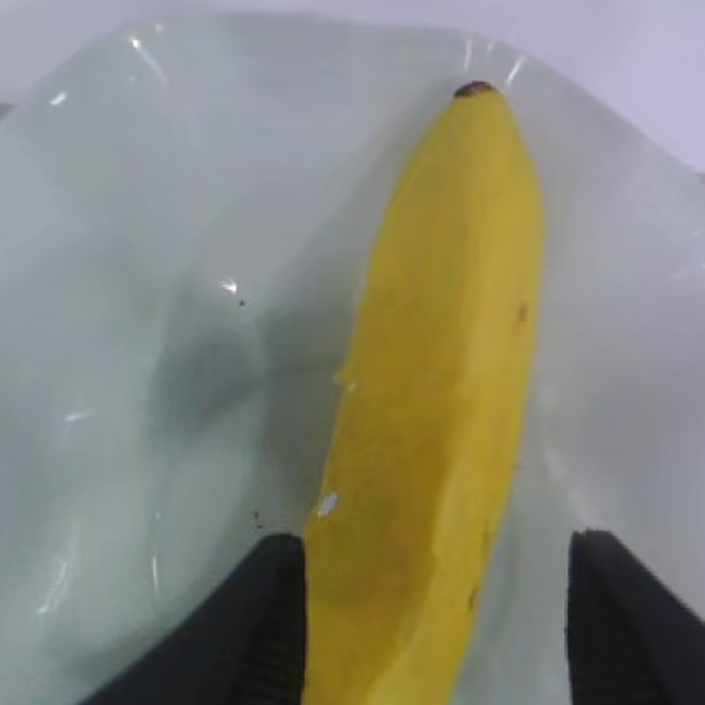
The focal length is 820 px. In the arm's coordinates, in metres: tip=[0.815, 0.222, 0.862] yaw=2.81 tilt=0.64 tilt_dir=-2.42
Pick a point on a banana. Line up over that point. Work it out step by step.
Banana: at (417, 476)
Going straight down, the gripper lands at: (367, 575)
Gap right in the picture: about 0.008 m
Gap up in the picture: about 0.017 m
Picture right, in the arm's axes = (cos(yaw), sin(yaw)) = (cos(2.81), sin(2.81)) = (-0.946, 0.326)
Picture up, in the arm's axes = (-sin(yaw), cos(yaw)) = (-0.326, -0.946)
Move = gap right * picture right + gap up * picture up = 0.008 * (-0.946, 0.326) + 0.017 * (-0.326, -0.946) = (-0.013, -0.013) m
Goal = tip + move = (0.815, 0.222) + (-0.013, -0.013) = (0.802, 0.209) m
Length of the move = sqrt((-0.013)^2 + (-0.013)^2) = 0.018 m
Lined up to begin with (within 0.02 m)? 0.018 < 0.02, so yes
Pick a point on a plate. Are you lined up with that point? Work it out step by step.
Plate: at (128, 272)
Going straight down, the gripper lands at: (367, 575)
Gap right in the picture: about -0.047 m
Gap up in the picture: about 0.059 m
Picture right, in the arm's axes = (cos(yaw), sin(yaw)) = (cos(2.81), sin(2.81)) = (-0.946, 0.326)
Picture up, in the arm's axes = (-sin(yaw), cos(yaw)) = (-0.326, -0.946)
Move = gap right * picture right + gap up * picture up = -0.047 * (-0.946, 0.326) + 0.059 * (-0.326, -0.946) = (0.025, -0.071) m
Goal = tip + move = (0.815, 0.222) + (0.025, -0.071) = (0.840, 0.151) m
Length of the move = sqrt(0.025^2 + (-0.071)^2) = 0.075 m
Lined up (within 0.02 m)? 0.075 >= 0.02, so no
